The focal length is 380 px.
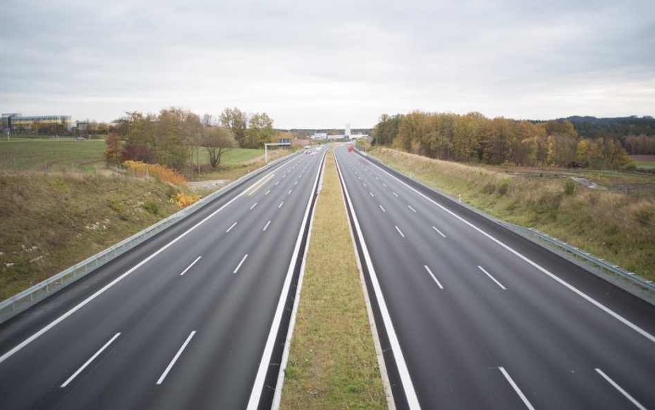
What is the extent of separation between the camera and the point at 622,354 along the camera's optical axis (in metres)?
10.2

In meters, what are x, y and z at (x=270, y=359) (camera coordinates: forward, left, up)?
(10.88, 1.63, -4.45)

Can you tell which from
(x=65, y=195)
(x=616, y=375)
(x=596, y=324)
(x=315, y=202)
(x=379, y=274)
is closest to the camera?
(x=616, y=375)

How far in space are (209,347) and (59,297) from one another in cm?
866

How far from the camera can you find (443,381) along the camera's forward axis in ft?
31.1

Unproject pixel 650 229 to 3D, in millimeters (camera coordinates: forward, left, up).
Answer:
(18268, -16205, -1242)

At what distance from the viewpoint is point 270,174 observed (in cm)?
6168

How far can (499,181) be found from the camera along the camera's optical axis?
115ft

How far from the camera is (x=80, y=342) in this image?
40.1 ft

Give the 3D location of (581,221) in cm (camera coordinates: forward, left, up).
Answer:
(2238, -1551, -100)

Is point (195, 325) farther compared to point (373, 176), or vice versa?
point (373, 176)

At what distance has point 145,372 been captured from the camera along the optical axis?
10373 mm

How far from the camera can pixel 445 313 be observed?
13205 mm

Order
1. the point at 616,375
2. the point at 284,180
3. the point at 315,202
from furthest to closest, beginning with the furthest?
the point at 284,180, the point at 315,202, the point at 616,375

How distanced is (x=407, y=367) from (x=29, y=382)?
997cm

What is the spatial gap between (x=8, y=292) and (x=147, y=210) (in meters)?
15.5

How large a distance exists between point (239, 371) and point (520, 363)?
301 inches

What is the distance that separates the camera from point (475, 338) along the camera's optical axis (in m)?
11.4

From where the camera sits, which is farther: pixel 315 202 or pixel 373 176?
pixel 373 176

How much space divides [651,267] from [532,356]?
1017cm

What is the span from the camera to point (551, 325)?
11975 millimetres

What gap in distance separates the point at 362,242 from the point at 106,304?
520 inches

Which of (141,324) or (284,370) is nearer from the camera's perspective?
(284,370)
